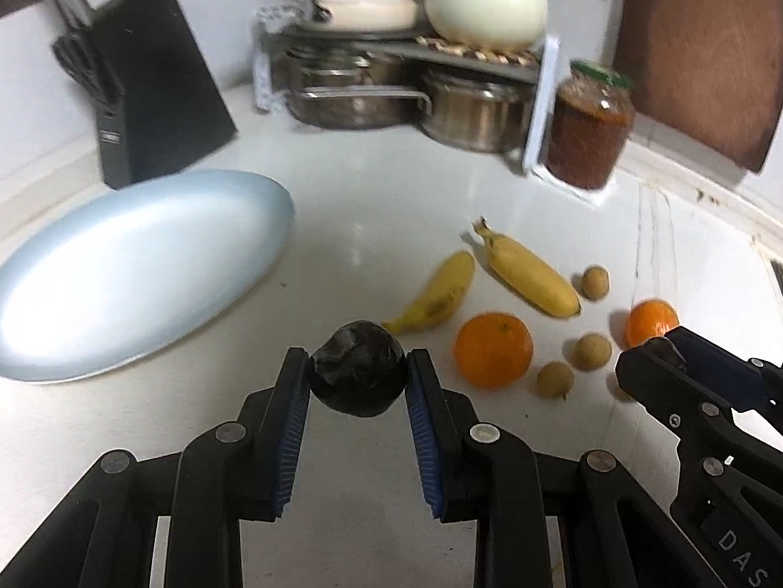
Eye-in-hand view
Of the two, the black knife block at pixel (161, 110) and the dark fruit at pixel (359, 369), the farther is the black knife block.
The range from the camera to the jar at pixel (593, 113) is 35 centimetres.
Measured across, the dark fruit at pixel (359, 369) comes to 3 centimetres.
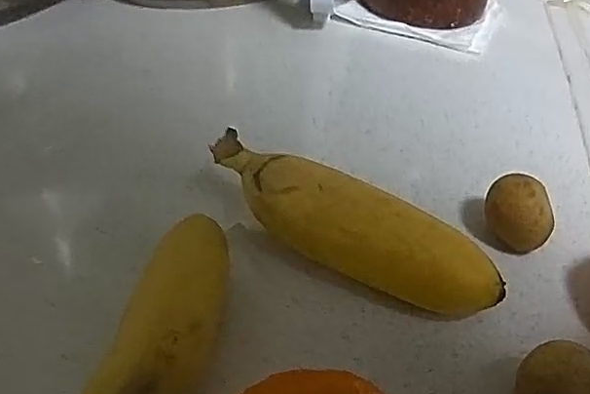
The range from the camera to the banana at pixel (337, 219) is 18 centimetres.
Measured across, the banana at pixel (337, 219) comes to 3 centimetres.
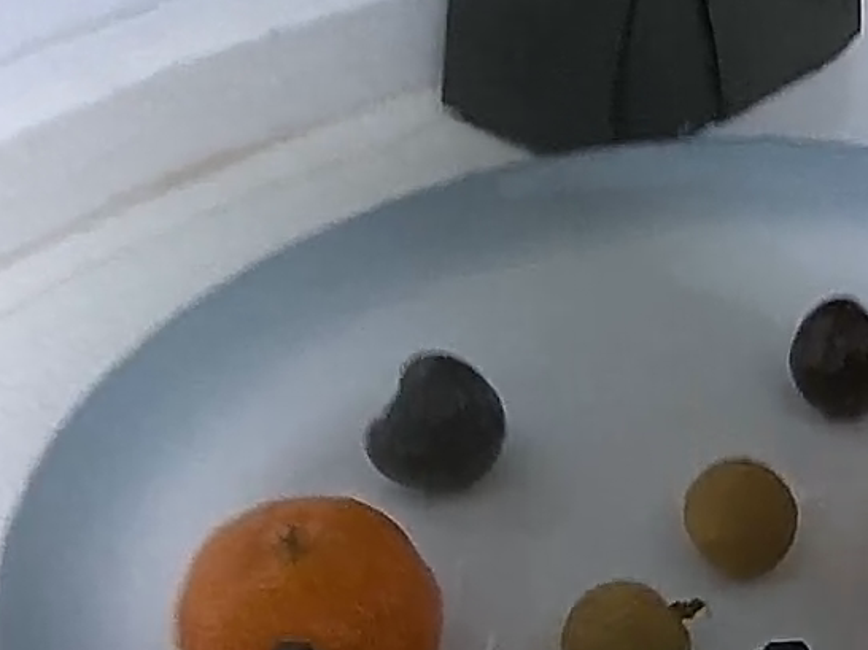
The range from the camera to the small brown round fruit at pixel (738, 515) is 19 centimetres.
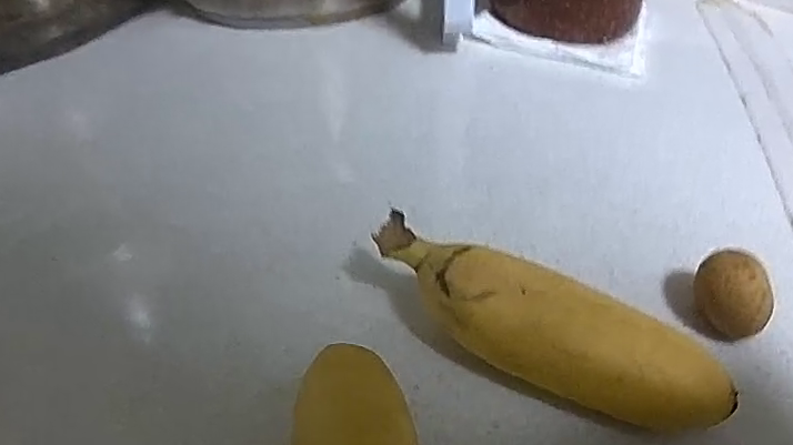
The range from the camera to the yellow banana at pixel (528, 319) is 17 centimetres.
